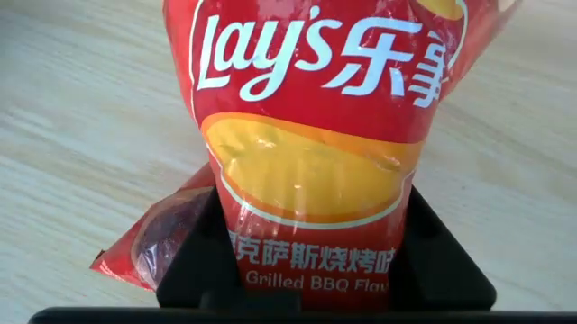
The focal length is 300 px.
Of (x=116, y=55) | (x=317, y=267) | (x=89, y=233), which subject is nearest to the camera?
(x=317, y=267)

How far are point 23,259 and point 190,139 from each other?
131mm

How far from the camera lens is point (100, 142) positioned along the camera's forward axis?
0.222 metres

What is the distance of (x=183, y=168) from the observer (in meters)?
0.213

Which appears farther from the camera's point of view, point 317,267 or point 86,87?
point 86,87

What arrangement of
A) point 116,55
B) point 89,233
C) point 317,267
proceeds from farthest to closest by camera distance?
point 116,55, point 89,233, point 317,267

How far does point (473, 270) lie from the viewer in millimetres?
72

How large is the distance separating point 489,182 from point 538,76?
117 millimetres

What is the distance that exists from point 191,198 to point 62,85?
0.215 metres

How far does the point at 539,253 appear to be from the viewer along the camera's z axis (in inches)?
7.66

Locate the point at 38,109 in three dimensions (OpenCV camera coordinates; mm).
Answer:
(-200, -45, 234)

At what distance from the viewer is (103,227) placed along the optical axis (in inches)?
7.82

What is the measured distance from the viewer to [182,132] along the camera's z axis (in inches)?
8.82

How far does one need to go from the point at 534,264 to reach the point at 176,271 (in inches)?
8.88

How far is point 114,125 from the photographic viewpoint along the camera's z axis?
22.7 cm

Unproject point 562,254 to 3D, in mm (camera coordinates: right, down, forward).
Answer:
(180, 59, 195)

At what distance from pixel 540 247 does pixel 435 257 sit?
0.180m

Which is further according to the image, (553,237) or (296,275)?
(553,237)

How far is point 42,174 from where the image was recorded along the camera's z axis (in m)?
0.214

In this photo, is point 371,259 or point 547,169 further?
point 547,169

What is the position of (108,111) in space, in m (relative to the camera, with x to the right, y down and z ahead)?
(-0.142, -0.043, 0.232)

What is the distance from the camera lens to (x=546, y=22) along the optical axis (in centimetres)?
26.7

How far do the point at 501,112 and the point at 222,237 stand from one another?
24.3 cm
